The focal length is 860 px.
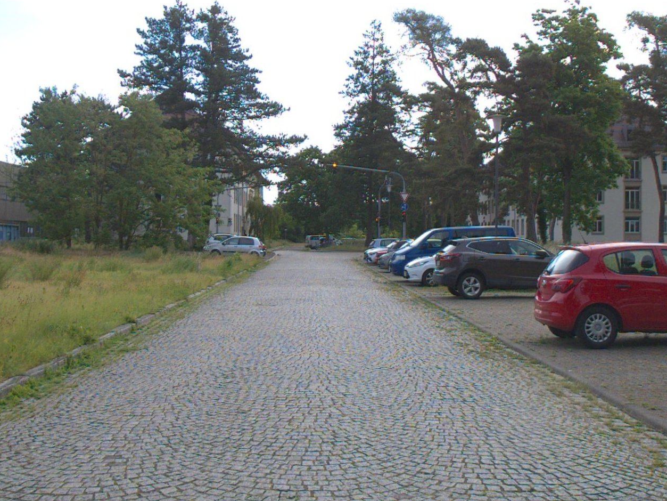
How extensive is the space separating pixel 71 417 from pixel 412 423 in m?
3.08

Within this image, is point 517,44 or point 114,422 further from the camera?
point 517,44

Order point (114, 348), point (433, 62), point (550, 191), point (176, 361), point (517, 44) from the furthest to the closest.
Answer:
point (550, 191), point (433, 62), point (517, 44), point (114, 348), point (176, 361)

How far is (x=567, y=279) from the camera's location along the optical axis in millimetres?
12859

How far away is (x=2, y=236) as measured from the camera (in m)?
49.0

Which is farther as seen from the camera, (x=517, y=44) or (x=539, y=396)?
(x=517, y=44)

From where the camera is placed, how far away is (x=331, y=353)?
11.5 metres

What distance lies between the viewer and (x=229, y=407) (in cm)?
802

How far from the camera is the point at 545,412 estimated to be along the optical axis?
7852 mm

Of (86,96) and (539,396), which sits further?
(86,96)

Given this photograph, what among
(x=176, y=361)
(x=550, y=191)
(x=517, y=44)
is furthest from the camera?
(x=550, y=191)

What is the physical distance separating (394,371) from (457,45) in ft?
167

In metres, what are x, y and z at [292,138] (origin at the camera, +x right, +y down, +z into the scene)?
(-3.62, -9.38, 75.51)

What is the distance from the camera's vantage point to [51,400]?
9.00 metres

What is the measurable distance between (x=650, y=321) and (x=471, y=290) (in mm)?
10262

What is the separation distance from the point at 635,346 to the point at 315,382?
6.00 meters

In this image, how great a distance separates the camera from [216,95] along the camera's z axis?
244 ft

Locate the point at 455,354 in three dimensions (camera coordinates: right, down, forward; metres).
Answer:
(1.65, 1.35, 11.78)

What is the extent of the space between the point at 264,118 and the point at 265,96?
2835 mm

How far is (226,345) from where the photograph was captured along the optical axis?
12701 mm

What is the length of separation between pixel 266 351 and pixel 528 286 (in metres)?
13.0

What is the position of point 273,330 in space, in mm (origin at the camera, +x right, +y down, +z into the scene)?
(-996, 1277, 14402)

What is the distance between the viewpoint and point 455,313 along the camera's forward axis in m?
18.8
